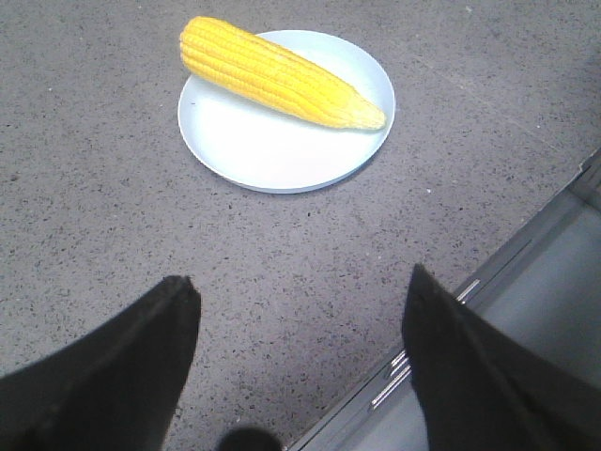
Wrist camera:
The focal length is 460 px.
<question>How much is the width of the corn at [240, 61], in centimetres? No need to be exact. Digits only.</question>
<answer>5</answer>
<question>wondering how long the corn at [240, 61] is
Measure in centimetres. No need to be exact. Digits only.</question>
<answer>18</answer>
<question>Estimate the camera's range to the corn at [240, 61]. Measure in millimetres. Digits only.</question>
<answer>371</answer>
